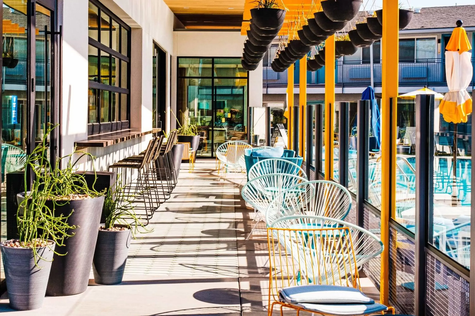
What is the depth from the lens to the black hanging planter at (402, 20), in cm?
426.2
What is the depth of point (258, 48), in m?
7.77
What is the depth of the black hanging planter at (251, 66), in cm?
1063.3
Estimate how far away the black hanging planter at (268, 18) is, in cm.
483.2
